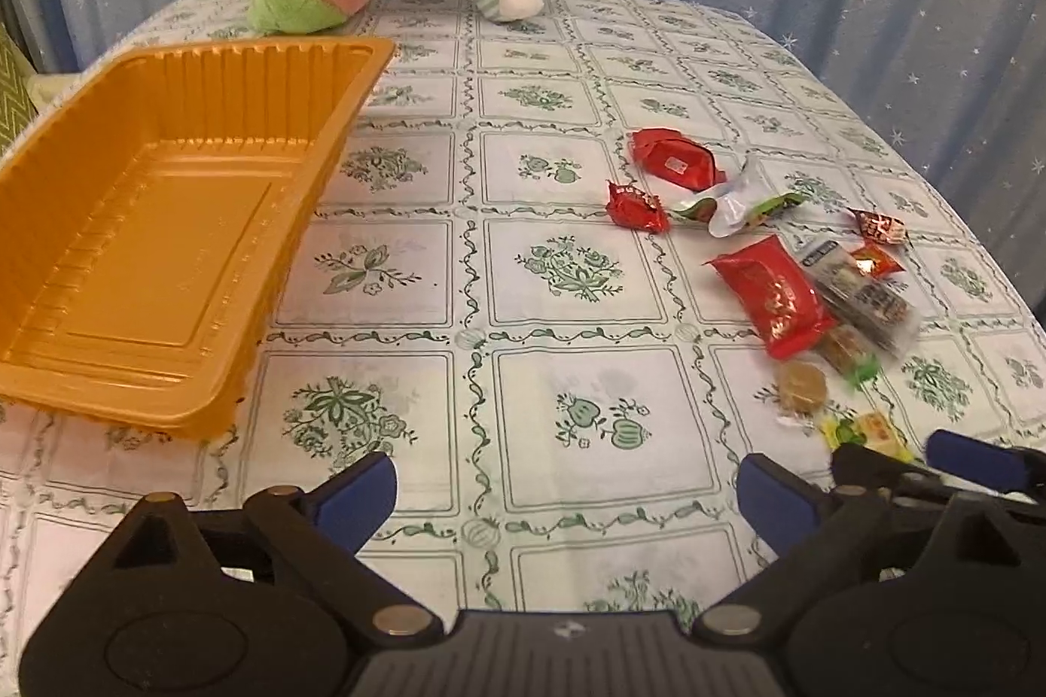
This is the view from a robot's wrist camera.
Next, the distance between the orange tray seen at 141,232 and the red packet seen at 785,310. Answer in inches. Approximately 13.6 in.
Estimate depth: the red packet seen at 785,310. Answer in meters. Its depth is about 0.251 m.
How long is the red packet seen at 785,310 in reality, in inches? Around 2.3 in long.
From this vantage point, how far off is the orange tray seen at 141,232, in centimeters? Roughly 24.7 cm.
